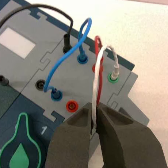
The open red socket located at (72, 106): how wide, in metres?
0.015 m
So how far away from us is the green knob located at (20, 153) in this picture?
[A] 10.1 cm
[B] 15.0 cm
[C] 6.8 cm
[B]
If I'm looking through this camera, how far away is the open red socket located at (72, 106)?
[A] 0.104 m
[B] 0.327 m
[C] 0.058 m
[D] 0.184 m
[D]
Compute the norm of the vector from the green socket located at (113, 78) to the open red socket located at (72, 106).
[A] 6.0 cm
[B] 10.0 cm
[A]
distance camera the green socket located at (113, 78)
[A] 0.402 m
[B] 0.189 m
[B]
